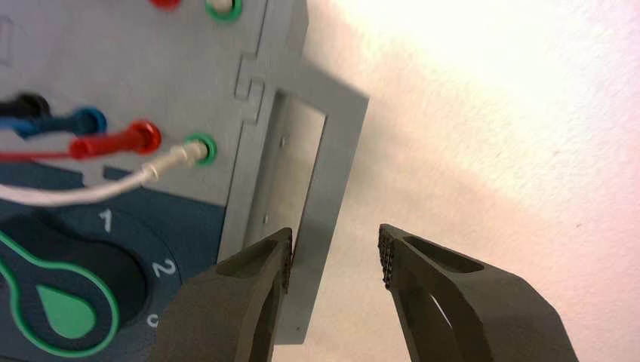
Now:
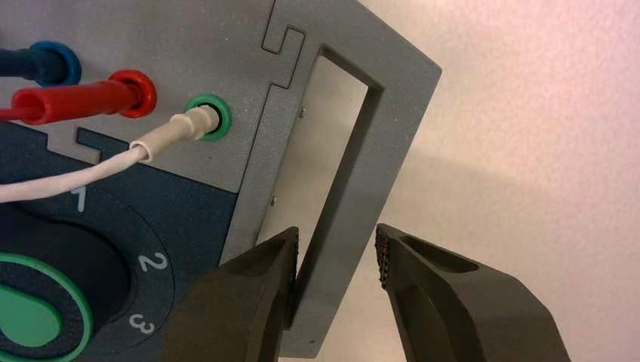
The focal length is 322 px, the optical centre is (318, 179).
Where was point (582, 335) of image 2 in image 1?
out of view
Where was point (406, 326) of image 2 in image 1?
on the gripper
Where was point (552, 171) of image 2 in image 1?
out of view
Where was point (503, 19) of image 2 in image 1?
hidden
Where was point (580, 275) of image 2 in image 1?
out of view
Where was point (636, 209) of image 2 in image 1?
out of view
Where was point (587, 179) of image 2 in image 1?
out of view
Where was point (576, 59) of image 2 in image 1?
hidden
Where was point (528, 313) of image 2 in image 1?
on the gripper
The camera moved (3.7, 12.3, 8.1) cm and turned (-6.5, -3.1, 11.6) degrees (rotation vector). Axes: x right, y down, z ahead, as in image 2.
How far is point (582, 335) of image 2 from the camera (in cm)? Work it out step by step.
In image 1: out of view, so can't triangulate
Estimated depth ≈ 23.7 cm
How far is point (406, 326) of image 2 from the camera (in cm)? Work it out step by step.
In image 1: it moves with the camera, so can't triangulate
Estimated depth ≈ 10.9 cm
